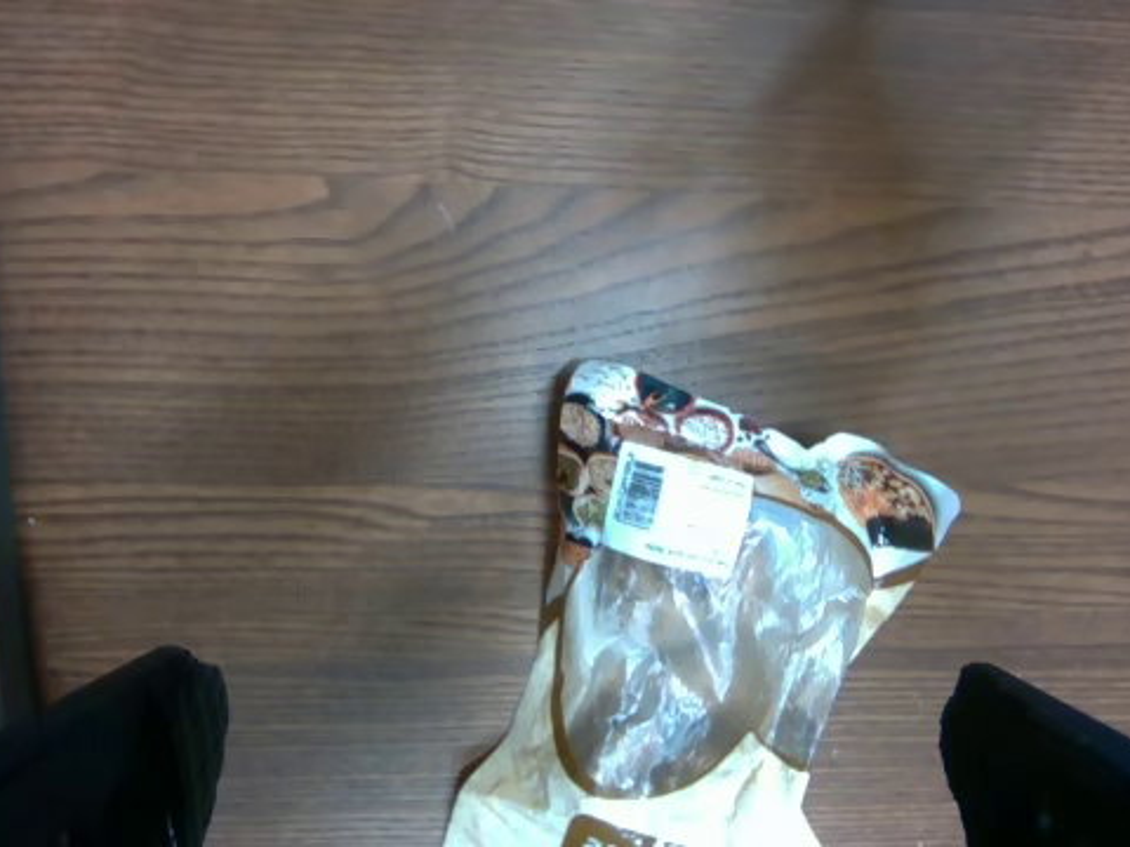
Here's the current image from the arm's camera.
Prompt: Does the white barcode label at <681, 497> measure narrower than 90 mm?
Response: Yes

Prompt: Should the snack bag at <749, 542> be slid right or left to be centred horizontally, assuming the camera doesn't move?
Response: Left

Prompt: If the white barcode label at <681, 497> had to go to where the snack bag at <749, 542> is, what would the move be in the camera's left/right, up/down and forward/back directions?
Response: 24 mm right; 16 mm down; 1 mm forward

